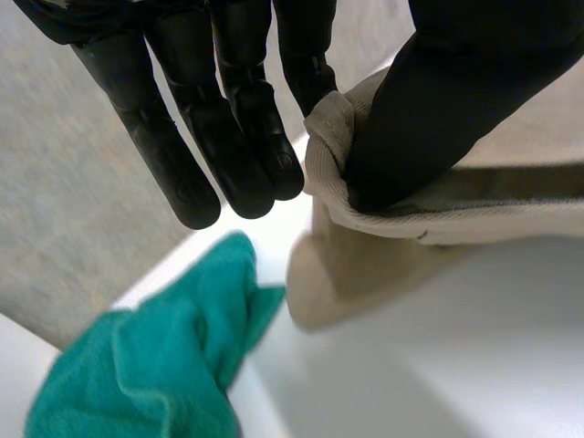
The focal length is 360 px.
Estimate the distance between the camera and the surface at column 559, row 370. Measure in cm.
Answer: 15.1 centimeters.
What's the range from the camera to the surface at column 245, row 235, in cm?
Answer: 37.4 centimeters.
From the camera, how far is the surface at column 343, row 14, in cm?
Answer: 59.4 centimeters.
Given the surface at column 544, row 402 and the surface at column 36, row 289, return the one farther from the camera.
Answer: The surface at column 36, row 289.
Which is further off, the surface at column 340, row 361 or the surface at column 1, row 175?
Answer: The surface at column 1, row 175.
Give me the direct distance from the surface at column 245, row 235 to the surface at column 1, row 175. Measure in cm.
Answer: 34.5 centimeters.
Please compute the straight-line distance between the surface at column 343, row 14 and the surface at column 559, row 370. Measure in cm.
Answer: 60.6 centimeters.
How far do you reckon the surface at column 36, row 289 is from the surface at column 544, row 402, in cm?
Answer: 59.1 centimeters.
